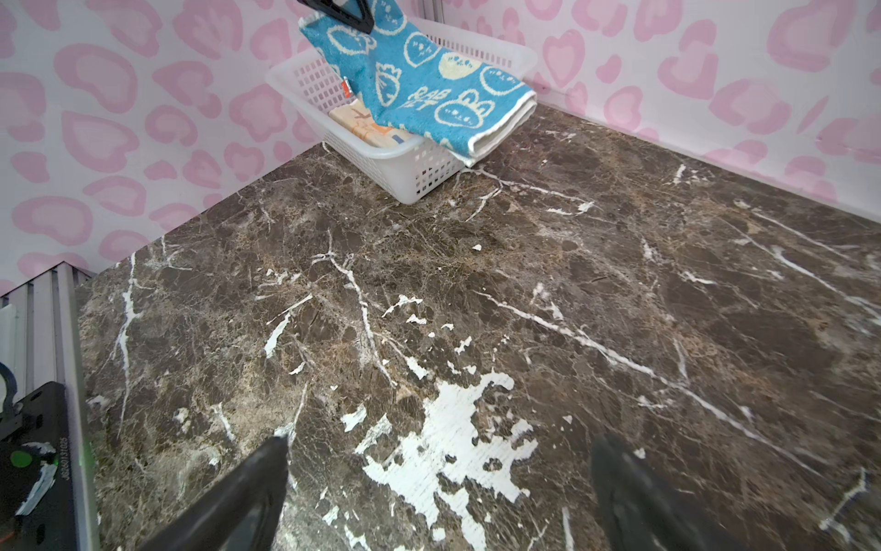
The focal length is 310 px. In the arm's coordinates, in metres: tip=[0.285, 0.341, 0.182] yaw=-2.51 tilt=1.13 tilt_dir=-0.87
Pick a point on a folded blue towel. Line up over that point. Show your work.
Folded blue towel: pixel (429, 81)
Spot straight below the gripper: (470, 496)
Offset right in the image: about -0.012 m
Offset up in the image: about 0.370 m
Image right, in the arm's axes = (cos(yaw), sin(yaw)) = (cos(-2.51), sin(-2.51)) = (-0.807, -0.590)
Image up, in the arm's axes = (-sin(yaw), cos(yaw)) = (0.590, -0.807)
Move = offset right * image right + offset up * image up = -0.012 * (-0.807, -0.590) + 0.370 * (0.590, -0.807) = (0.228, -0.292) m
New position = tip + move = (0.285, 0.341) + (0.228, -0.292) = (0.513, 0.049) m
Length of the move = sqrt(0.228^2 + (-0.292)^2) = 0.370 m
Lined up to begin with (within 0.02 m)? 0.370 >= 0.02, so no
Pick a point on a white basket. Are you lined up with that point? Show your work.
White basket: pixel (419, 176)
Spot straight below the gripper: (470, 496)
Offset right in the image: about -0.036 m
Offset up in the image: about 0.301 m
Image right, in the arm's axes = (cos(yaw), sin(yaw)) = (cos(-2.51), sin(-2.51)) = (-0.807, -0.590)
Image up, in the arm's axes = (-sin(yaw), cos(yaw)) = (0.590, -0.807)
Move = offset right * image right + offset up * image up = -0.036 * (-0.807, -0.590) + 0.301 * (0.590, -0.807) = (0.207, -0.222) m
New position = tip + move = (0.285, 0.341) + (0.207, -0.222) = (0.492, 0.119) m
Length of the move = sqrt(0.207^2 + (-0.222)^2) = 0.304 m
Lined up (within 0.02 m)? 0.304 >= 0.02, so no
